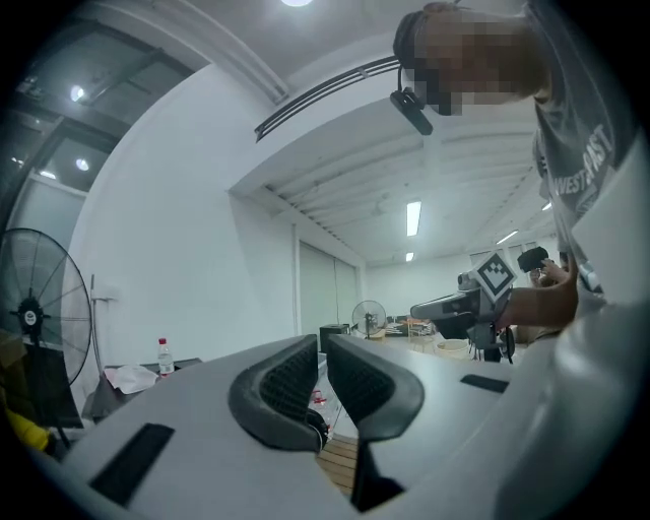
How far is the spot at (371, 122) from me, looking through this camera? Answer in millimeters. 865 mm
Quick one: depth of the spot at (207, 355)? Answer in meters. 0.981 m
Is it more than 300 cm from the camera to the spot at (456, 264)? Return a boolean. True
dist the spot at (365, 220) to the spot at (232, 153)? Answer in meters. 2.373 m
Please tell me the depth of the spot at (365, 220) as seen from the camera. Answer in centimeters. 278.7 cm
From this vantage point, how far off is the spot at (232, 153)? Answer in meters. 1.471 m
